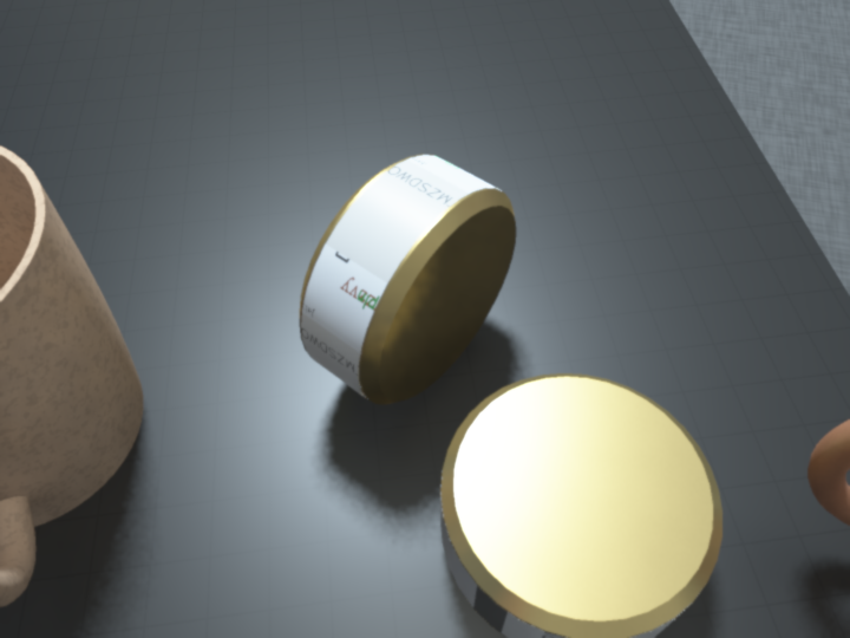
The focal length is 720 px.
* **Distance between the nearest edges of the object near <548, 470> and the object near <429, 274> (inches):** 1 in
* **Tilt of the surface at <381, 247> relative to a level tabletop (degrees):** 24 deg
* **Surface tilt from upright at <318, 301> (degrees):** 28 deg
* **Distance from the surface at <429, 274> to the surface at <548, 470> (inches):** 3 in
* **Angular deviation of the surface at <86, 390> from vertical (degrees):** 3 deg
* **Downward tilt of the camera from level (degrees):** 54 deg
